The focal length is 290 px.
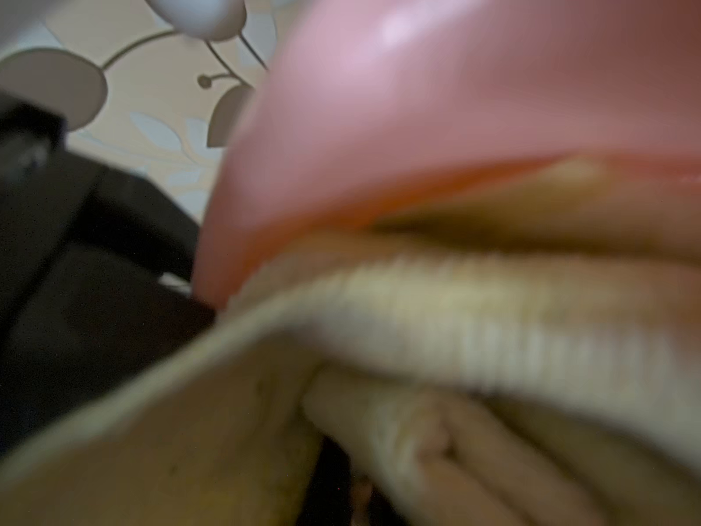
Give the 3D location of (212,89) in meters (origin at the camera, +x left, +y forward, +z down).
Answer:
(0.182, 0.391, -0.214)

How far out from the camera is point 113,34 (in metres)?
0.319

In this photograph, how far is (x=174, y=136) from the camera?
1.355 feet

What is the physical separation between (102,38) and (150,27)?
0.163 ft

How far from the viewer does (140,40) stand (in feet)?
1.080

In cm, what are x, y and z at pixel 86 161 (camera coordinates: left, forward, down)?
(6.5, 7.4, -2.3)

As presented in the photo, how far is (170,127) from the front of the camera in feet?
1.317

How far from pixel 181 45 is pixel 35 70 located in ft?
0.476

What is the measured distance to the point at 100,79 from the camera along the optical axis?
34.1 centimetres

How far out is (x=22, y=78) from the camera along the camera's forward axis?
1.035 feet

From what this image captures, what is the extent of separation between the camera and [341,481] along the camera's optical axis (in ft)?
0.217

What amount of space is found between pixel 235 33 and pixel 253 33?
2.2 centimetres

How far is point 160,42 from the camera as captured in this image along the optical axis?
0.336 metres

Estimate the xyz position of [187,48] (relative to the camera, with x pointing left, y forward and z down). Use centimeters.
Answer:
(19.2, 34.9, -23.6)

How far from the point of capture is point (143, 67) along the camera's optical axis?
34.6 centimetres
